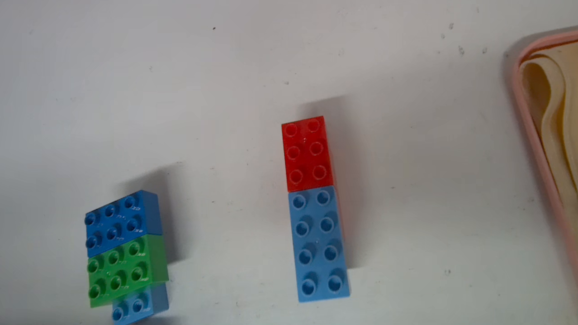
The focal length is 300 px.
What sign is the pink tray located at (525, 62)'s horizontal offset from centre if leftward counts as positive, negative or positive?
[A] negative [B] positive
[A]

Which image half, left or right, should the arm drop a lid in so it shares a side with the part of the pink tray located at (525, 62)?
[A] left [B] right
[B]

